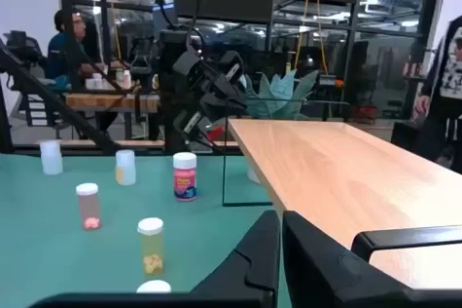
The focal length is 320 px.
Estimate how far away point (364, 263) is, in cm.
7.0
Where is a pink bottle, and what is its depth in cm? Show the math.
Location: (184, 159)
Opposite edges: (184, 152), (184, 201)
Size in the image = 201 - 152 = 49 px
Real size ≈ 8.3 cm
Distance = focal length * real size / size in the image = 320 * 8.3 / 49 = 54.2 cm
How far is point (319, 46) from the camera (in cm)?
460.6
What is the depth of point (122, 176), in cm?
58.1
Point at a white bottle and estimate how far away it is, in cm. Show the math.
Location: (50, 146)
Opposite edges: (49, 140), (53, 175)
Size in the image = sqrt((53 - 49)^2 + (175 - 140)^2) = 35 px
Real size ≈ 6.7 cm
Distance = focal length * real size / size in the image = 320 * 6.7 / 35 = 61.3 cm
